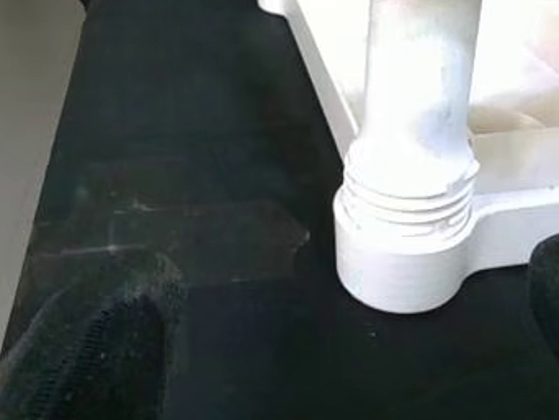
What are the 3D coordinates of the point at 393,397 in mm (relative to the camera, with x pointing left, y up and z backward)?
(-40, -65, -232)

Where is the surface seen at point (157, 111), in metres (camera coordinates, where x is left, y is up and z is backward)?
(0.072, 0.059, -0.405)

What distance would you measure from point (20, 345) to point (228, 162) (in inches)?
11.18

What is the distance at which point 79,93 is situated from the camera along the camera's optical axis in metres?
0.432

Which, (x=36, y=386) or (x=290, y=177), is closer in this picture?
(x=36, y=386)

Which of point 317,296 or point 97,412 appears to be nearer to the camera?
point 97,412

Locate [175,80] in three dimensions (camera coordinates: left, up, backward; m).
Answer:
(0.067, 0.084, -0.439)

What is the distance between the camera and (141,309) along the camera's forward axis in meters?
0.086

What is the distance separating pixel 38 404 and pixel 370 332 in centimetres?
19.9

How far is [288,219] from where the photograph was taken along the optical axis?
0.314 meters

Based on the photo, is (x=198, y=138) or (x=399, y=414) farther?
(x=198, y=138)

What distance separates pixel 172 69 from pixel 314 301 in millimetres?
241

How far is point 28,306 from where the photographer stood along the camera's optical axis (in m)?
0.279

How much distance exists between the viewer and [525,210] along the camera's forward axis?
0.259 meters

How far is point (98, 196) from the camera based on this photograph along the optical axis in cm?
33.6

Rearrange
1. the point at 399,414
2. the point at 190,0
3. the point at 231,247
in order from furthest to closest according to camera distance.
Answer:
1. the point at 190,0
2. the point at 231,247
3. the point at 399,414

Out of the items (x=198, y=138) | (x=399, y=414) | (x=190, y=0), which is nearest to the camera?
(x=399, y=414)

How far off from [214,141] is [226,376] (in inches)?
6.49

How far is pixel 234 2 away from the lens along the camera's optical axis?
55.6 cm

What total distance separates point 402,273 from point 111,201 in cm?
15.5

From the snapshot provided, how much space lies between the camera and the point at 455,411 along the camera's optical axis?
0.742 ft

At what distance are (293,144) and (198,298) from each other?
12.7 centimetres

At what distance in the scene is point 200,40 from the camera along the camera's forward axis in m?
0.495
